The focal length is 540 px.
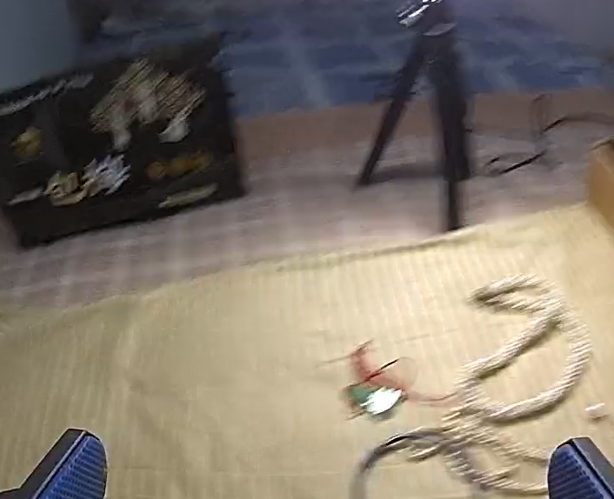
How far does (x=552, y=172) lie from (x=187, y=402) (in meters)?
0.419

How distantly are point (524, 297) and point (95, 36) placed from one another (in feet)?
3.566

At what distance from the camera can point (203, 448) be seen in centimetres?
30.2

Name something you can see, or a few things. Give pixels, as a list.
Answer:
- bangle [415,490]
- necklace [528,364]

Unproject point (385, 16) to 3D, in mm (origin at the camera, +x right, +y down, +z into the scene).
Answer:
(158, -483, 1025)

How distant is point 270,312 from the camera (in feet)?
1.265

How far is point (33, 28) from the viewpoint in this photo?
836 millimetres

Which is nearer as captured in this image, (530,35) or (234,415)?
(234,415)

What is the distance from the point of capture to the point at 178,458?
11.68 inches

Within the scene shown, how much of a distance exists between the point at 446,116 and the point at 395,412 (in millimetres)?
235

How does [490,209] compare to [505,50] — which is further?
[505,50]

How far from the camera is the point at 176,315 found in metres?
0.387

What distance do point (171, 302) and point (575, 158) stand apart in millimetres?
442

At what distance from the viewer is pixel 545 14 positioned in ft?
5.532

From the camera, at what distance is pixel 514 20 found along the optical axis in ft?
3.401

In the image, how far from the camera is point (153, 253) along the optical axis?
0.448 m

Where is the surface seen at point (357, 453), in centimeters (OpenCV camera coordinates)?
(2.9, 11.8, 29.4)
